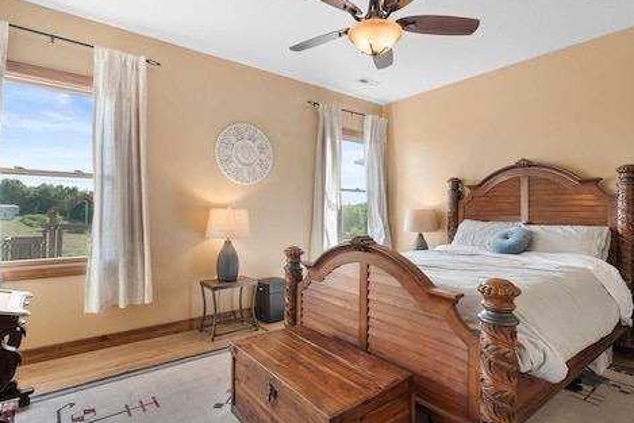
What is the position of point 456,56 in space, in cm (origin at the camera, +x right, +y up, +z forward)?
(147, 163, 373)

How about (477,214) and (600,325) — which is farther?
(477,214)

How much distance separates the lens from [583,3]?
2733mm

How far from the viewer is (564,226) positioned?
334 centimetres

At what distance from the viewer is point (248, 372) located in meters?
2.08

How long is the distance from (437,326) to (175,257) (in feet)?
8.94

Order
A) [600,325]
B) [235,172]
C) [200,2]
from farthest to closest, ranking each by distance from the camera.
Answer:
[235,172], [200,2], [600,325]

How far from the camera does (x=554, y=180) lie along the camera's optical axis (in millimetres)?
3530

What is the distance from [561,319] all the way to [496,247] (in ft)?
4.70

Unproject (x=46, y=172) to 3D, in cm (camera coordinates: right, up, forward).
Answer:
(-226, 33, 318)

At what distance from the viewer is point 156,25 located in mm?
3307

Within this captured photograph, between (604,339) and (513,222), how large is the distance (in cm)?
150

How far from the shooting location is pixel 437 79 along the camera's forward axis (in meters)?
4.41

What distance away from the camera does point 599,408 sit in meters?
2.19

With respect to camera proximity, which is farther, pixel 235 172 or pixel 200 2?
pixel 235 172

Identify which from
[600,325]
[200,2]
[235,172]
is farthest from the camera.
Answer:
[235,172]

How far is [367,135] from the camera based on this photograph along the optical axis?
515cm

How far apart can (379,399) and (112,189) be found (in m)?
2.78

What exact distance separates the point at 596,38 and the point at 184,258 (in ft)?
14.7

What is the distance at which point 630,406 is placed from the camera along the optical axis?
2207 mm

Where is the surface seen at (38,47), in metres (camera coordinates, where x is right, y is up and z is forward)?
(-2.23, 1.32, 3.02)

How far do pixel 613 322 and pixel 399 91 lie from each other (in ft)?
11.6

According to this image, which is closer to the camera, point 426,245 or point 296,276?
point 296,276
